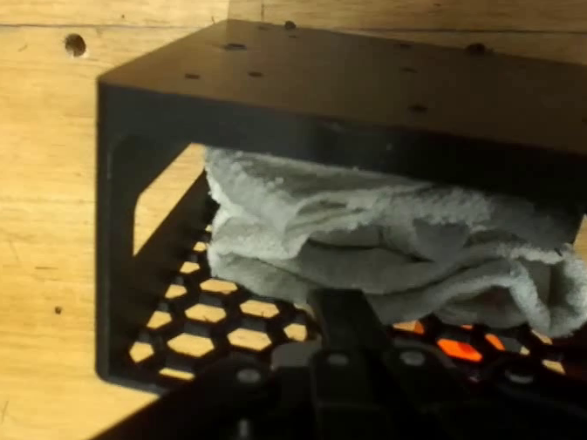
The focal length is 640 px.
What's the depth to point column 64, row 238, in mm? Roughly 301 mm.
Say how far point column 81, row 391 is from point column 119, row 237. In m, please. Roughly 0.213 m.
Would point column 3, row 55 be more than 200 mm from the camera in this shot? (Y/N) Y.
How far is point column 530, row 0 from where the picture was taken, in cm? Roughly 24.1 cm.
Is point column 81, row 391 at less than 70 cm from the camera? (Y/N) Y.
